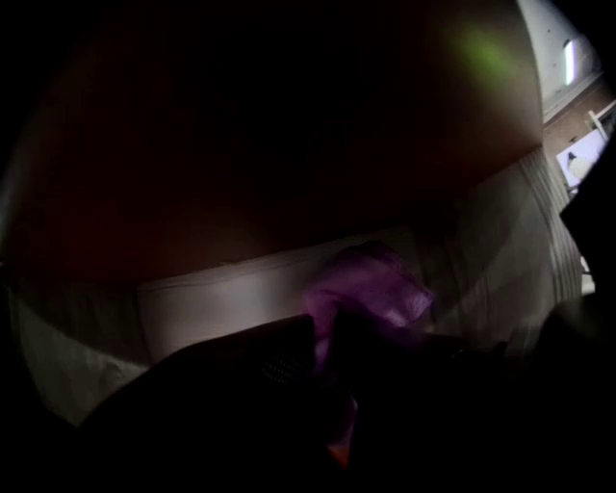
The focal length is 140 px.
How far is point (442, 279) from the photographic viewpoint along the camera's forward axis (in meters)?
0.13
